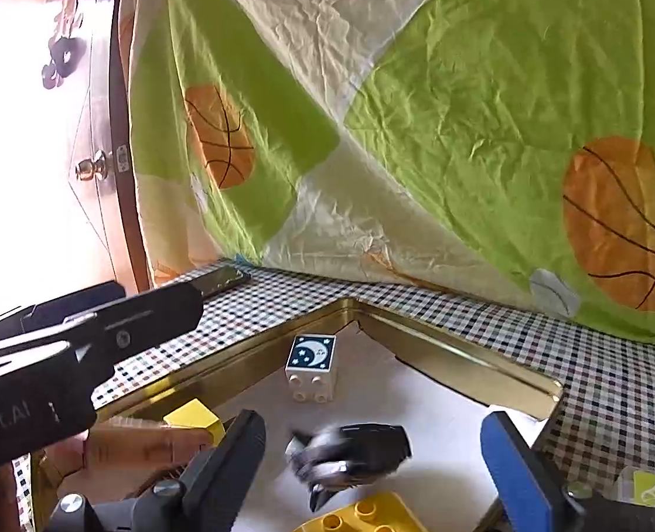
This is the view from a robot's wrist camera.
Relative to the camera, the green packet at (654, 488) sits at a depth of 0.107 meters.
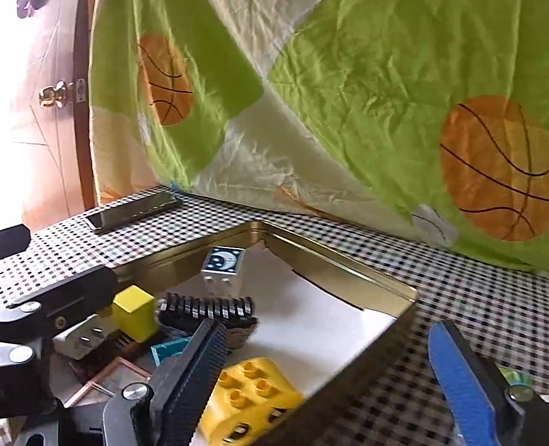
Relative to the camera, the yellow brick at (248, 405) sits at a depth of 0.157 meters.
